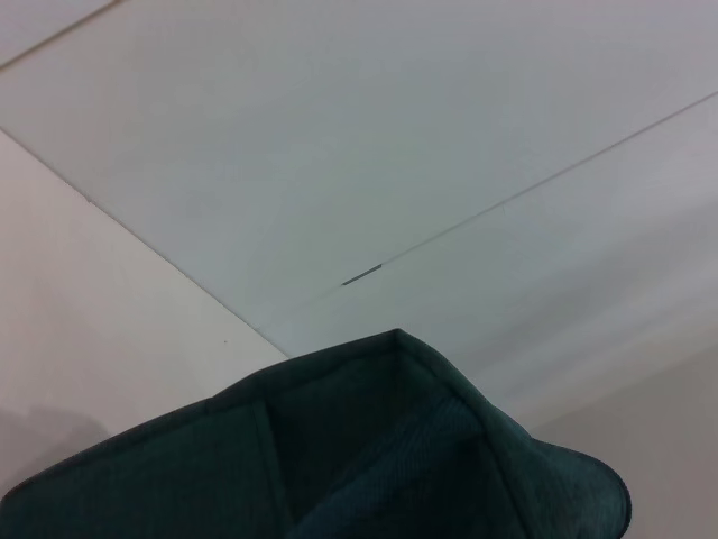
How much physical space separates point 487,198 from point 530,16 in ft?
0.663

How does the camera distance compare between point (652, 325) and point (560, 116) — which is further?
point (652, 325)

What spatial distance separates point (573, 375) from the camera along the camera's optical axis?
128.9 cm

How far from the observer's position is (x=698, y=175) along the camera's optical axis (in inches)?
30.08

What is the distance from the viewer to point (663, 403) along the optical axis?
157.5cm

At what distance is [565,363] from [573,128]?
2.254 ft

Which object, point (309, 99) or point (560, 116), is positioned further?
point (560, 116)

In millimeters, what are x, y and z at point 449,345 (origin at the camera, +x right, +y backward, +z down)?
(132, -925, 99)

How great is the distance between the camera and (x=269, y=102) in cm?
44.5

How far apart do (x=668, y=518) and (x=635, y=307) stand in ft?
2.267

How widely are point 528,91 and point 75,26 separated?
0.331 meters

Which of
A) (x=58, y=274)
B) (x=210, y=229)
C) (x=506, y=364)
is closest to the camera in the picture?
(x=58, y=274)

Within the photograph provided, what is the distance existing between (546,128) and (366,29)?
0.224 meters

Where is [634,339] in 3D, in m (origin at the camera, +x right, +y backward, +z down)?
(0.506, -1.234, 0.120)

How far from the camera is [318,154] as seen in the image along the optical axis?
503 millimetres

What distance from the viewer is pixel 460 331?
89.8 cm

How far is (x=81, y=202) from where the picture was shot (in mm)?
448

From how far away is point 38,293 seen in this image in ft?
1.146

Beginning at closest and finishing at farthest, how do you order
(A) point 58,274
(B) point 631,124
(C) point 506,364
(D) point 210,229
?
(A) point 58,274 < (D) point 210,229 < (B) point 631,124 < (C) point 506,364

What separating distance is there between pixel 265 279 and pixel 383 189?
138mm

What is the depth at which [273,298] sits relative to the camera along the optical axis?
0.651 metres

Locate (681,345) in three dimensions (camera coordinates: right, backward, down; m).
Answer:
(0.671, -1.405, 0.148)
